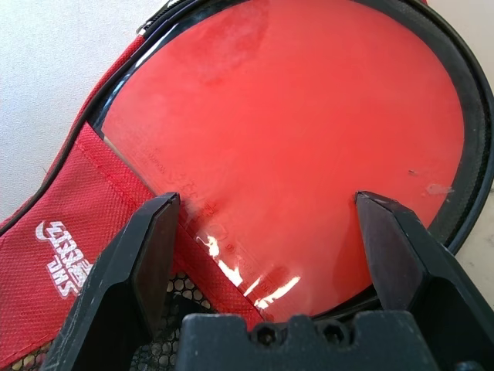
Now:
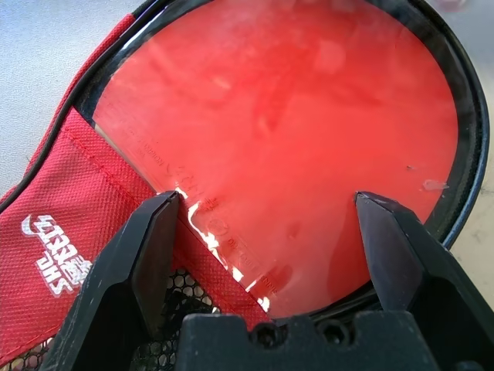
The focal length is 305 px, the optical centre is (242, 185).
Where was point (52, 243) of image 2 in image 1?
[62, 247]
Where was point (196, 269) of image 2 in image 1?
[195, 273]
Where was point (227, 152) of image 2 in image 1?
[230, 160]
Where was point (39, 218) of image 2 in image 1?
[51, 224]
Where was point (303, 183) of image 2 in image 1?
[305, 188]
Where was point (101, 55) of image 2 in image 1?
[115, 73]
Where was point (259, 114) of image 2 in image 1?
[262, 122]
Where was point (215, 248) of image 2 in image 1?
[214, 253]
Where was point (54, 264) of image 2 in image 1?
[62, 268]
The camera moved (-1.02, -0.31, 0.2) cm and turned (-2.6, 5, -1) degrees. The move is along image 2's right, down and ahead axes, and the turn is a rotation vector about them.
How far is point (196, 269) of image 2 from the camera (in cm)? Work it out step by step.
Match in image 1: (195, 273)
Lens distortion: small
Corrected for the turn = (195, 273) rotated by (2.6, -5, 1) degrees = (167, 259)
Disparity in x = 167 − 196 = -29 px
Pixels from centre = 167 − 242 = -75 px
Depth = (focal length × move right − pixels from centre × move ahead) ÷ disparity = (305 × (-1.02) − (-75) × 0.2) ÷ (-29) = (-311.1 − (-15)) ÷ (-29) = -296.1 ÷ (-29) = 10.2 cm
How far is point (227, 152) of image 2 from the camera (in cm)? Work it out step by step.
Match in image 1: (230, 160)
Lens distortion: small
Corrected for the turn = (230, 160) rotated by (2.6, -5, 1) degrees = (204, 145)
Disparity in x = 204 − 227 = -23 px
Pixels from centre = 204 − 242 = -38 px
Depth = (focal length × move right − pixels from centre × move ahead) ÷ disparity = (305 × (-1.02) − (-38) × 0.2) ÷ (-23) = (-311.1 − (-7.6)) ÷ (-23) = -303.5 ÷ (-23) = 13.2 cm
